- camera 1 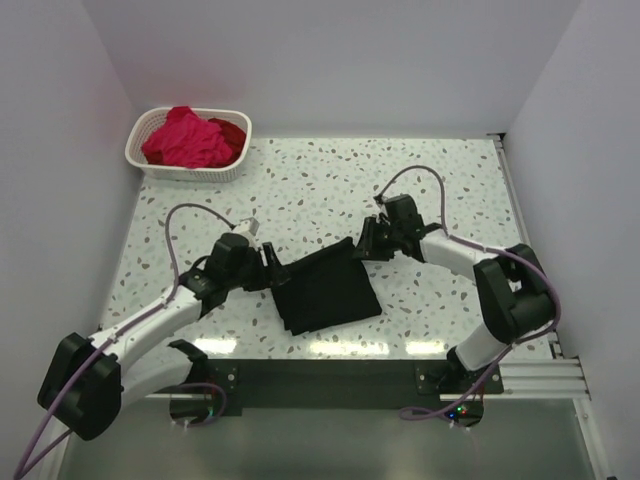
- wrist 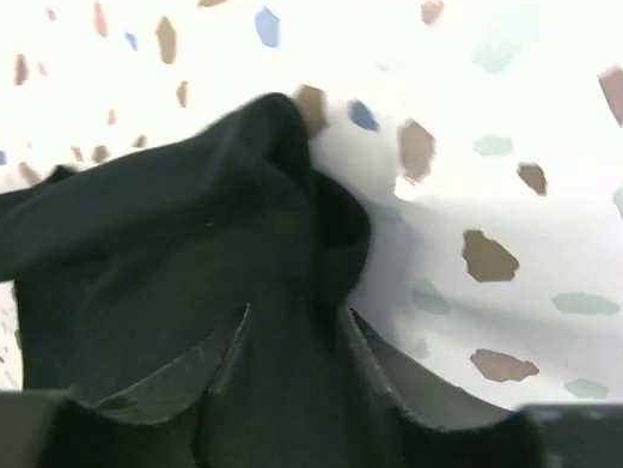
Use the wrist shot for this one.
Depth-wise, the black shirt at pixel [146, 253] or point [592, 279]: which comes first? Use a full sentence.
In the comparison between the black shirt at pixel [146, 253] and point [592, 279], the closer to the camera is point [592, 279].

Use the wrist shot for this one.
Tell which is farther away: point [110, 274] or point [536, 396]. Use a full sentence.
Of the two, point [110, 274] and point [536, 396], the farther is point [110, 274].

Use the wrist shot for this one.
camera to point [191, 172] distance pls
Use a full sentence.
Point [191, 172] appears at a camera distance of 17.5cm.

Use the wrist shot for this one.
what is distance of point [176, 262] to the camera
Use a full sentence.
The photo places point [176, 262] at a depth of 20.0cm.

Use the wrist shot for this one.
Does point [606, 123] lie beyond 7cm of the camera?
yep

